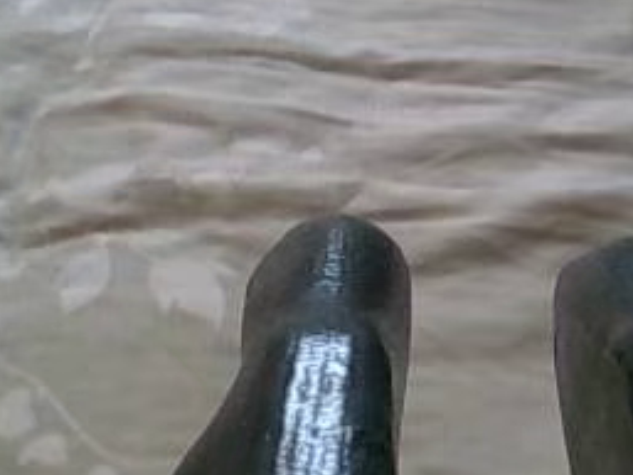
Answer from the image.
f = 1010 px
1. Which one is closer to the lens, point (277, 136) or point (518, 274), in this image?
point (518, 274)
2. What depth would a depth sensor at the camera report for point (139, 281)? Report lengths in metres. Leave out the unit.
0.391
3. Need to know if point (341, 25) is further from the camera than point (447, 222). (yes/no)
Yes
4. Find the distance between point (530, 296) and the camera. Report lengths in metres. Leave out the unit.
0.382
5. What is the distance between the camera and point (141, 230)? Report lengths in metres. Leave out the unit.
0.411
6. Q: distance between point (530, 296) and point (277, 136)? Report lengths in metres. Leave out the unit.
0.141
